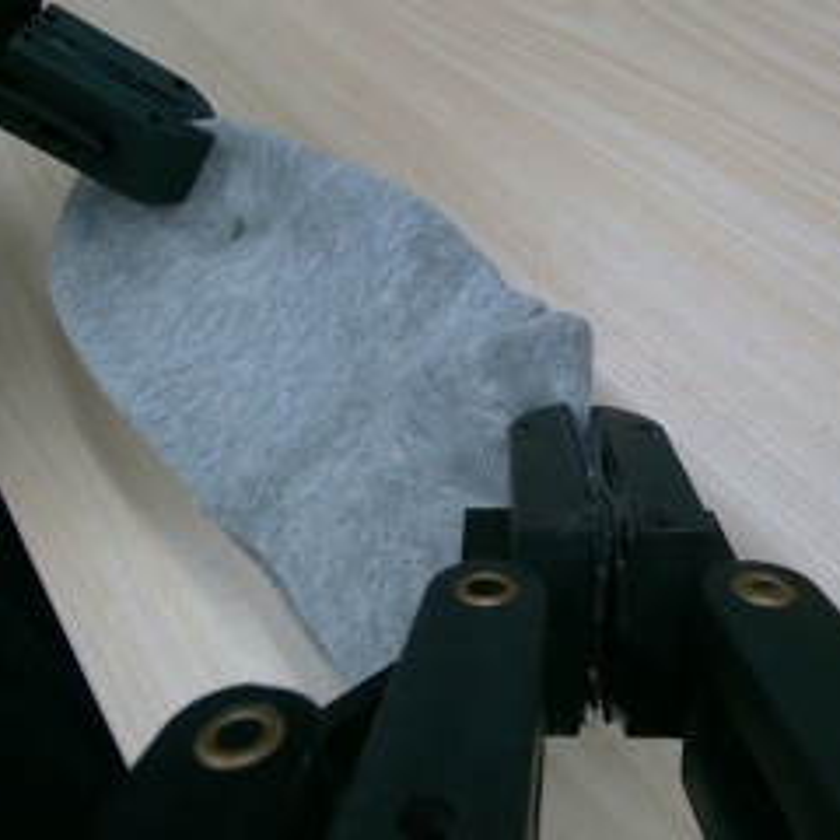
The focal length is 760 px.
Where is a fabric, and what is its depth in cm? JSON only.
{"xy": [309, 341], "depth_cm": 16.9}
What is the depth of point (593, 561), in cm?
7.9
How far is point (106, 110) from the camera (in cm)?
16.2
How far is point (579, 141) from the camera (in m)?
0.235
